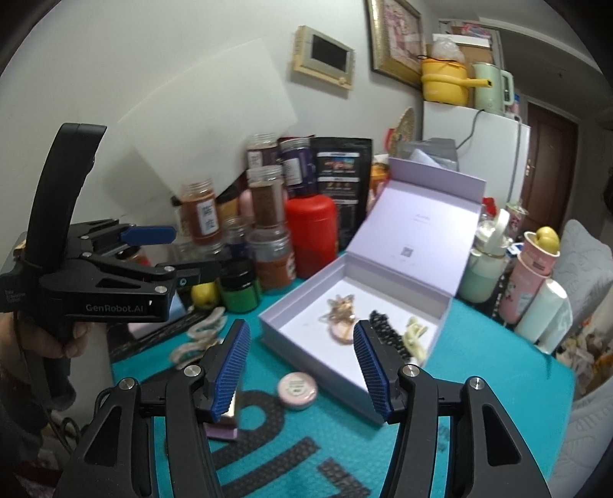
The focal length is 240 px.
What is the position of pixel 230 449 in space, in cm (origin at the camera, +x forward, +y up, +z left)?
(20.4, -22.3, 8.4)

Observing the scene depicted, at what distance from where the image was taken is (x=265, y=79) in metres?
0.395

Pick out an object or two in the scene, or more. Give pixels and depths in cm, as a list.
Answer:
- comb (226, 421): 21.2 cm
- box (317, 367): 26.7 cm
- compact (297, 388): 26.0 cm

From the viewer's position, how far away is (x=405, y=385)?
0.232ft

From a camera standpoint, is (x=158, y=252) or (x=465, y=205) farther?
(x=158, y=252)

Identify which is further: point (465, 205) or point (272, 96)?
point (272, 96)

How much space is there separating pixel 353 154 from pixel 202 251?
0.359m

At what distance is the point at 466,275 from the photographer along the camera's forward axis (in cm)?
37.4

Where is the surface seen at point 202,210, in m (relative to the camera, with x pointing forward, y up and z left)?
(0.367, 0.086, 0.166)

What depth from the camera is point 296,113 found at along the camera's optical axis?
53.2 centimetres

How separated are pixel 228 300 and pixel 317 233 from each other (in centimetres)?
19.6

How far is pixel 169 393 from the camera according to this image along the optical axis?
6.1 centimetres

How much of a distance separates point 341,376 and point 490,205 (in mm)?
774

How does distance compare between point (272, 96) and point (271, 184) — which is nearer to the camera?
point (271, 184)

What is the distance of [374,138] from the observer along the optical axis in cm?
77.6

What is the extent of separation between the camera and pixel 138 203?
14.95 inches

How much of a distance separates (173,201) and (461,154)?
3.481 ft

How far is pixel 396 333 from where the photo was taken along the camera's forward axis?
0.320 meters
